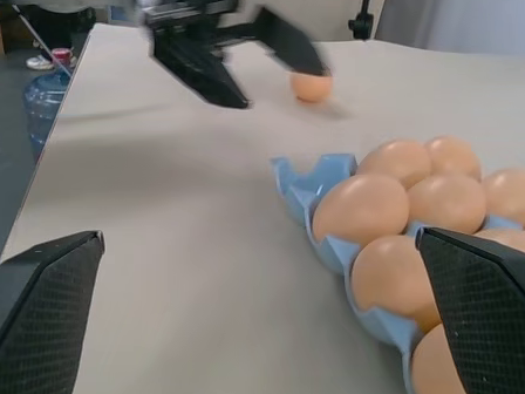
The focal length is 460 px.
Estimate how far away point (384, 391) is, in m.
0.190
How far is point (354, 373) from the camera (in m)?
0.197
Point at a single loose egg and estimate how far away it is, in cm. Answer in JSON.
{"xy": [312, 87], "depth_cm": 45.5}
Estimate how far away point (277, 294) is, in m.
0.232
